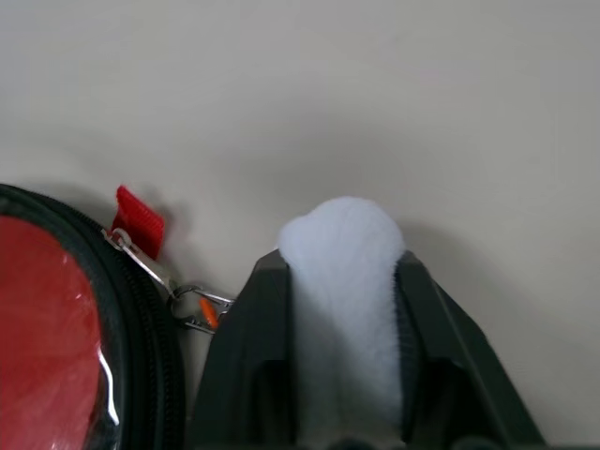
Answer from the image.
> Report the depth value at the spot at pixel 211,323. Use a full sentence.
From the viewpoint of this photo, the spot at pixel 211,323 is 114 millimetres away.
> Where along the depth axis is the white fluffy pompom seen at 342,234, counting from the camera? Use a full sentence.
Along the camera's viewing axis, the white fluffy pompom seen at 342,234 is 78 millimetres out.
> Work out how far the spot at pixel 130,423 is from the camera's viewpoint. Use a full sentence.
The spot at pixel 130,423 is at a depth of 94 millimetres.
